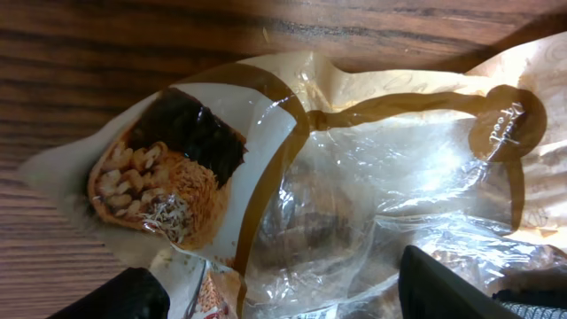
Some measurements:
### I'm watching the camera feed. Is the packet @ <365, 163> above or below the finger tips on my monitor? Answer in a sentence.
The packet @ <365, 163> appears above the finger tips in the picture.

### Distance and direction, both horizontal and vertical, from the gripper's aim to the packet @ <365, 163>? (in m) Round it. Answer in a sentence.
Aiming the tool tip at the packet @ <365, 163> without moving forward requires 0.03 m to the right and 0.03 m up.

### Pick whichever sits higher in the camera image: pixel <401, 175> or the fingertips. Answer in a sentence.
In the camera image, pixel <401, 175> appears higher than the fingertips.

